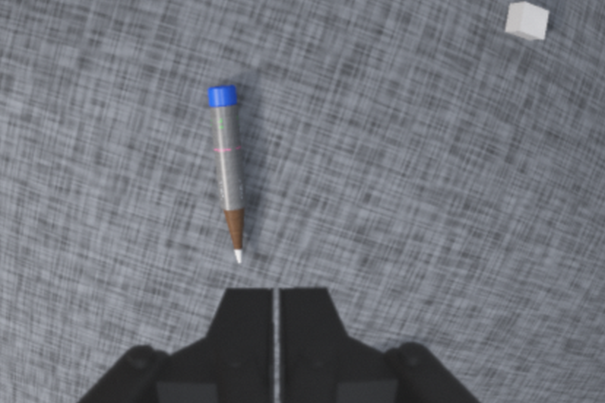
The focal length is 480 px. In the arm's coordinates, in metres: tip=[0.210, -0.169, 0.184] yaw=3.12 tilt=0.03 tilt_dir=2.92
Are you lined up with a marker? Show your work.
Marker: pixel (228, 159)
Going straight down, the gripper lands at: (262, 136)
Offset right in the picture ≈ -0.023 m
Offset up in the picture ≈ -0.011 m
Picture right, in the arm's axes = (cos(yaw), sin(yaw)) = (cos(3.12), sin(3.12)) = (-1.000, 0.022)
Picture up, in the arm's axes = (-sin(yaw), cos(yaw)) = (-0.022, -1.000)
Move = offset right * picture right + offset up * picture up = -0.023 * (-1.000, 0.022) + (-0.011) * (-0.022, -1.000) = (0.023, 0.010) m
Goal = tip + move = (0.210, -0.169) + (0.023, 0.010) = (0.233, -0.159) m
Length of the move = sqrt(0.023^2 + 0.010^2) = 0.025 m
Lined up (within 0.02 m)? 0.025 >= 0.02, so no
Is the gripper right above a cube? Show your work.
Cube: pixel (526, 21)
Going straight down, the gripper lands at: (262, 136)
Offset right in the picture ≈ 0.185 m
Offset up in the picture ≈ 0.086 m
Picture right, in the arm's axes = (cos(yaw), sin(yaw)) = (cos(3.12), sin(3.12)) = (-1.000, 0.022)
Picture up, in the arm's axes = (-sin(yaw), cos(yaw)) = (-0.022, -1.000)
Move = offset right * picture right + offset up * picture up = 0.185 * (-1.000, 0.022) + 0.086 * (-0.022, -1.000) = (-0.187, -0.082) m
Goal = tip + move = (0.210, -0.169) + (-0.187, -0.082) = (0.023, -0.251) m
Length of the move = sqrt((-0.187)^2 + (-0.082)^2) = 0.204 m
Lined up (within 0.02 m)? 0.204 >= 0.02, so no
